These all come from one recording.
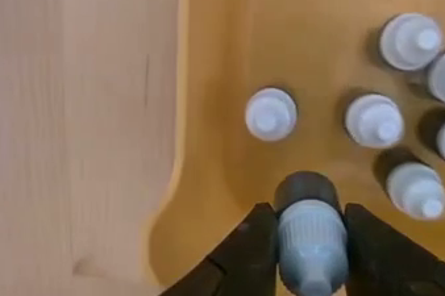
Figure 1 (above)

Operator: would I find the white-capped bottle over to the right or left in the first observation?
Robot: right
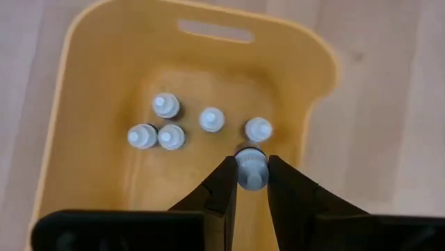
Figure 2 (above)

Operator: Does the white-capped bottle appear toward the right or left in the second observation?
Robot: left
